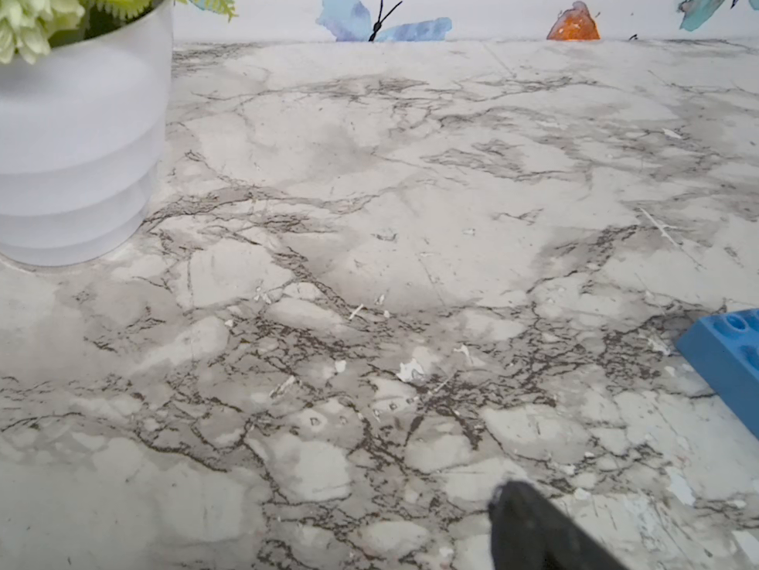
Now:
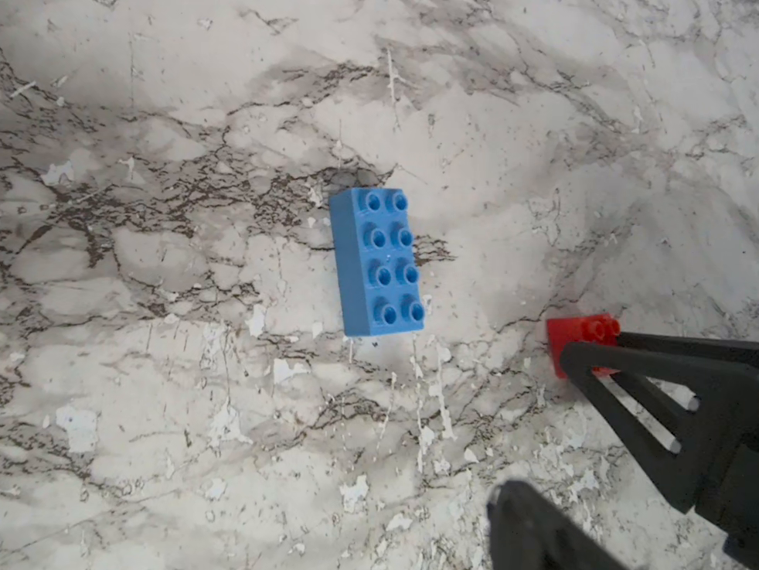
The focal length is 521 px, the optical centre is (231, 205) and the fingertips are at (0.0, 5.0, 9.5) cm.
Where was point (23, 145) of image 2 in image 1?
[373, 353]
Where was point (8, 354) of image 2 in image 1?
[437, 549]
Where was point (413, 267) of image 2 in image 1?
out of view
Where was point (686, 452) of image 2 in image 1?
out of view
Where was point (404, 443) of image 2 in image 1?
out of view
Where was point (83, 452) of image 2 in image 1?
out of view
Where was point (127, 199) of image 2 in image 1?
[476, 381]
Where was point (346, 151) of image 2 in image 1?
[661, 298]
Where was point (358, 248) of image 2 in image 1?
[751, 375]
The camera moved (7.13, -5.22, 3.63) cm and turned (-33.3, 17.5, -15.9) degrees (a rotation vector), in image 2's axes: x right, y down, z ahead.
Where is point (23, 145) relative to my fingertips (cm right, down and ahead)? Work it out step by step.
Match in image 1: (373, 353)
Lens distortion: small
Corrected for the turn = (373, 353) rotated by (33.3, -17.5, 15.9) degrees = (206, 53)
Shift in x = 206 − 23 = 183 px
Pixels from centre = 206 − 231 = -25 px
Depth = (focal length × move right − pixels from centre × move ahead) / shift = (521 × 7.13 − (-25) × 3.63) / 183 = (3714.73 − (-90.75)) / 183 = 3805.48 / 183 = 20.8 cm
Right of the camera ≈ -8.3 cm
Down from the camera ≈ -2.2 cm
Offset = (right, down, depth) − fingertips = (-8.3, -2.2, 20.8) − (0.0, 5.0, 9.5) = (-8.3, -7.2, 11.3) cm
Between the fingers? no
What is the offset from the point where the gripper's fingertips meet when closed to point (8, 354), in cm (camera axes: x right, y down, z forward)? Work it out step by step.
Match in image 1: (437, 549)
Lens distortion: small
Corrected for the turn = (437, 549) rotated by (33.3, -17.5, 15.9) degrees = (205, 214)
Shift in x = 205 − 8 = 197 px
Pixels from centre = 205 − 231 = -26 px
Depth = (focal length × move right − pixels from centre × move ahead) / shift = (521 × 7.13 − (-26) × 3.63) / 197 = (3714.73 − (-94.38)) / 197 = 3809.11 / 197 = 19.3 cm
Right of the camera ≈ -8.3 cm
Down from the camera ≈ 5.2 cm
Offset = (right, down, depth) − fingertips = (-8.3, 5.2, 19.3) − (0.0, 5.0, 9.5) = (-8.3, 0.2, 9.8) cm
Between the fingers? no
